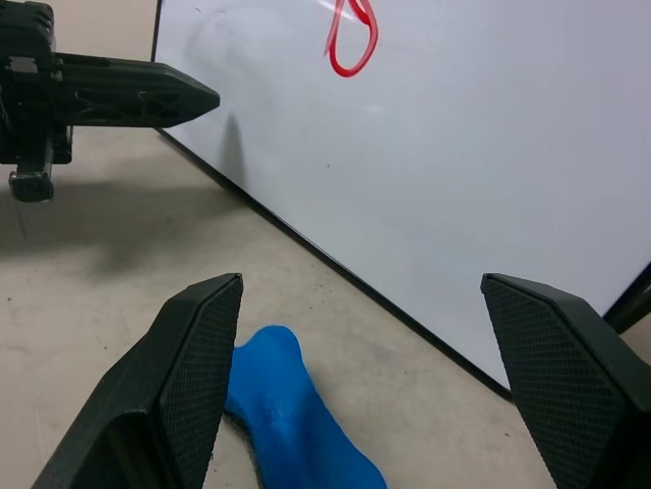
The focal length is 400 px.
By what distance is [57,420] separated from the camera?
129 mm

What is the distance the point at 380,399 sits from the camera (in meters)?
0.161

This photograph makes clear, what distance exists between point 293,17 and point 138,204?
0.132 metres

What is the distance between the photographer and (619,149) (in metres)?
0.125

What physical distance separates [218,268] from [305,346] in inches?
2.43

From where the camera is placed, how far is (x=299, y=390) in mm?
136

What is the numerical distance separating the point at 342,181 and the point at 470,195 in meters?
0.063

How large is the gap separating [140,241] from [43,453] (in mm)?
107

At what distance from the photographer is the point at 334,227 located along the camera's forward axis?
20.7 cm

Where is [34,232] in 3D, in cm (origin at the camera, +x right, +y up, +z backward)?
(-14.0, 0.6, -19.4)

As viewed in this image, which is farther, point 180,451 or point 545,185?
point 545,185

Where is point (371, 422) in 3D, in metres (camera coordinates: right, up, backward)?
(0.020, -0.068, -0.152)

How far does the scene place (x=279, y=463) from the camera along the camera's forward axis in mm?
122

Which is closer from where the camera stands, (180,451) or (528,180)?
(180,451)

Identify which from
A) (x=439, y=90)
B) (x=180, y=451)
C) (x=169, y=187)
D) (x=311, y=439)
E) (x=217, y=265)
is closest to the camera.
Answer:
(x=180, y=451)

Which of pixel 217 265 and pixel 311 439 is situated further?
pixel 217 265

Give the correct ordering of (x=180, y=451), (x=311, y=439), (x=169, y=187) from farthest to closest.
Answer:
(x=169, y=187)
(x=311, y=439)
(x=180, y=451)

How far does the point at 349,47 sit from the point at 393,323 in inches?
5.10

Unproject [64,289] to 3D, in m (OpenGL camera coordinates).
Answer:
(-0.110, -0.020, -0.172)

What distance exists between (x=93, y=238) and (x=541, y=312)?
7.87 inches

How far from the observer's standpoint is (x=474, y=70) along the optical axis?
0.148 meters

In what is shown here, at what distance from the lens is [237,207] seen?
0.806 ft

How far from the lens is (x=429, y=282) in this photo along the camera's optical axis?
0.590ft
